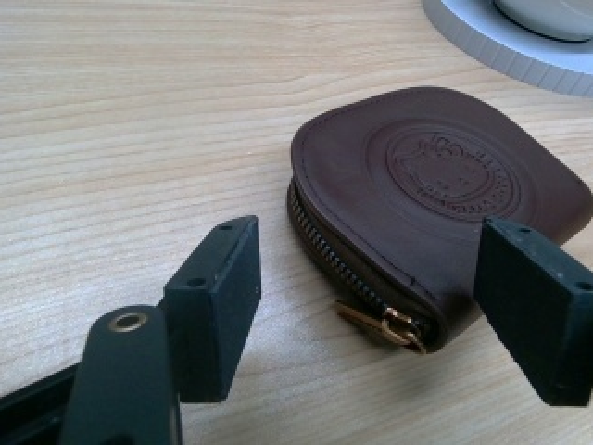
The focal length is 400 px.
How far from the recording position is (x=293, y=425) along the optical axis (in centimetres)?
11.1

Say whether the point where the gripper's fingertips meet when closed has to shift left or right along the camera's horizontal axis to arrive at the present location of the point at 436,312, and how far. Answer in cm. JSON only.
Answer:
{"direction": "right", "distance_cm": 1.8}

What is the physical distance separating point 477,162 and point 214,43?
15.0 cm

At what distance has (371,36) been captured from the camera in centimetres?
24.4

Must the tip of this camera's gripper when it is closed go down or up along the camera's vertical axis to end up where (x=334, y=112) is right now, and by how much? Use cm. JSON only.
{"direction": "up", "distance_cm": 4.7}

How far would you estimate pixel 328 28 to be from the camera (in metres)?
0.241

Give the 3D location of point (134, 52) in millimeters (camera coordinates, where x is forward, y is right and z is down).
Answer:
(202, -79, -83)

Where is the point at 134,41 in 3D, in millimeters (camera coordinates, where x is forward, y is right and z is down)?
(207, -81, -91)

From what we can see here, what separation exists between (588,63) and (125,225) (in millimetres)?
276

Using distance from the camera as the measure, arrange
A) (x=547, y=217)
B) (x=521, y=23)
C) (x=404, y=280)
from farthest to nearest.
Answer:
(x=521, y=23), (x=547, y=217), (x=404, y=280)

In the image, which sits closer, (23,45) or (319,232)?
(319,232)

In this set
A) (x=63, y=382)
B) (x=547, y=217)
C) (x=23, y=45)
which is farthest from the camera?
(x=23, y=45)

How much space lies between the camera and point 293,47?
0.734 ft

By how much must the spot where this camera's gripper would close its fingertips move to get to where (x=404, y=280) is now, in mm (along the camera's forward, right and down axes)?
(-2, 10, 10)

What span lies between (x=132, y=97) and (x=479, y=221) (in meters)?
0.153

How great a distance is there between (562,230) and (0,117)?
217 millimetres

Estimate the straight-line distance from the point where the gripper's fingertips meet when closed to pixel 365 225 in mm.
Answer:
9

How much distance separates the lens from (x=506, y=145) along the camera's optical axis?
153 millimetres

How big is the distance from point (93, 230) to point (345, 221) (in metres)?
0.086

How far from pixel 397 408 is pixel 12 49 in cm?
22.1

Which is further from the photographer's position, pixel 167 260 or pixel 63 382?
pixel 167 260

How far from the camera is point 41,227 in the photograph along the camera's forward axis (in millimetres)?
139

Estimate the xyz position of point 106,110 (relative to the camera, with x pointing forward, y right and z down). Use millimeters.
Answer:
(175, -80, -47)

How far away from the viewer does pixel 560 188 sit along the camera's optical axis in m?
0.144

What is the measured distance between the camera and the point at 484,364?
0.417ft

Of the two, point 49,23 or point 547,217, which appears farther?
point 49,23

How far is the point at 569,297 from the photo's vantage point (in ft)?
0.207
